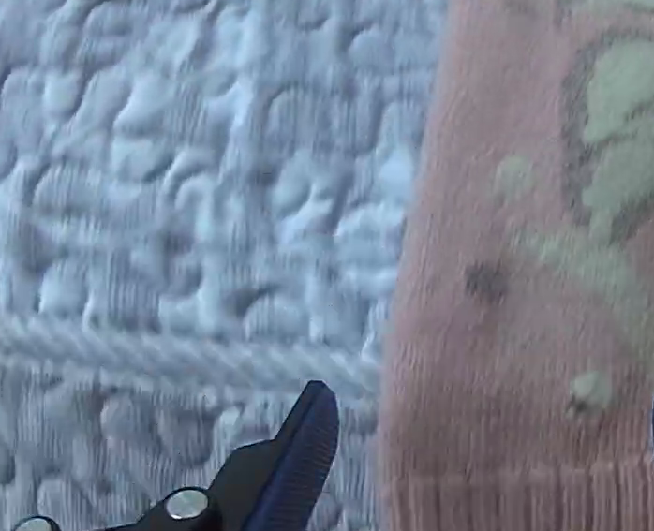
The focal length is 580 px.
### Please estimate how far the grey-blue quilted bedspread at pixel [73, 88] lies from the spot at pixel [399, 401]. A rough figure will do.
Close to 145 millimeters.

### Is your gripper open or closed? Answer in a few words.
It looks open.

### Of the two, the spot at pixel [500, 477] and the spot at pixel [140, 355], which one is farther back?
The spot at pixel [140, 355] is farther.

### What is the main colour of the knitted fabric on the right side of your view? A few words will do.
Dusty pink

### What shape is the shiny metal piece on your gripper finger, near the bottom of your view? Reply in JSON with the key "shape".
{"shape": "round"}

